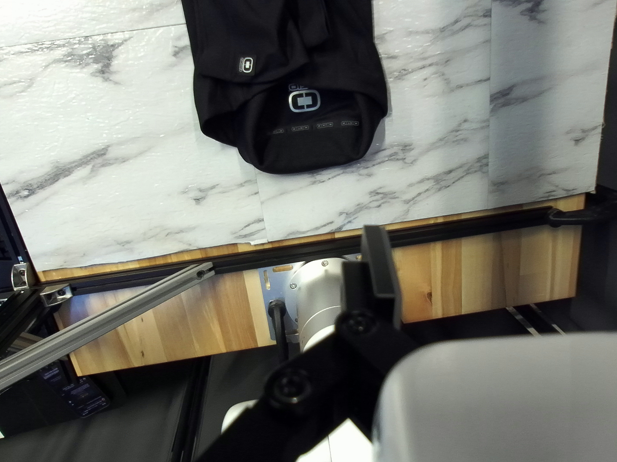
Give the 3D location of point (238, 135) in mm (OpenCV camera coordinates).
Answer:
(-81, -111, 531)

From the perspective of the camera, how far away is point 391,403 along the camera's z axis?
70 mm

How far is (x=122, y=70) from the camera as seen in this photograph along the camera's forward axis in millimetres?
523

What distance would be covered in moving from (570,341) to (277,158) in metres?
0.492

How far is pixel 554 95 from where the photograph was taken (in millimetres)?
564

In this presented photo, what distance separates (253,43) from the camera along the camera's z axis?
491mm

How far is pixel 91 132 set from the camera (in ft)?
1.792

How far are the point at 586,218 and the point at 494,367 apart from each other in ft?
2.094

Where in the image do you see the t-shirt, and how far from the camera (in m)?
(307, 150), 0.550 m

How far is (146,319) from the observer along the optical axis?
654 mm

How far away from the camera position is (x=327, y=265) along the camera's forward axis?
604mm

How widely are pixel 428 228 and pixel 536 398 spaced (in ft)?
1.868

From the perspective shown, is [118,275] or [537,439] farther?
[118,275]

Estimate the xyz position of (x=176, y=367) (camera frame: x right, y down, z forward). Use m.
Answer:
(-0.339, 0.352, 1.178)

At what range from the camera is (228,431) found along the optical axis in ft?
0.287

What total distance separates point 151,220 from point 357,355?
0.541 m

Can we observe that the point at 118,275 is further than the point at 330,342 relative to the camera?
Yes
